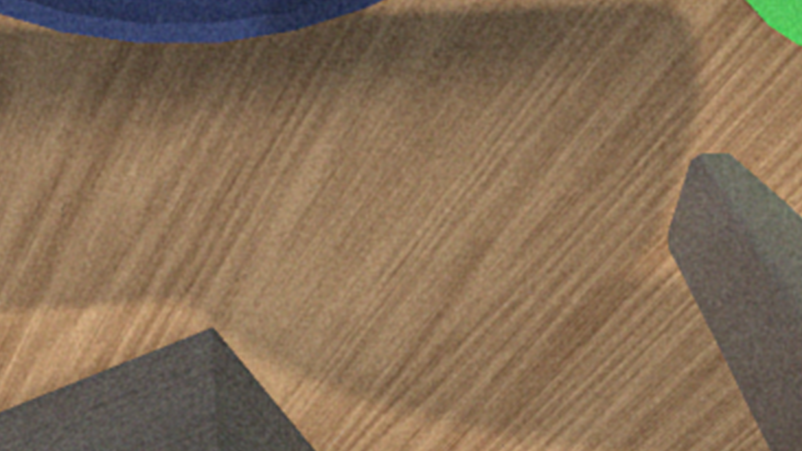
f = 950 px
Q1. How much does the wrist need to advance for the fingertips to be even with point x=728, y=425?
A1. approx. 5.8 centimetres

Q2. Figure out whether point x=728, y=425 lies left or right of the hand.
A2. right

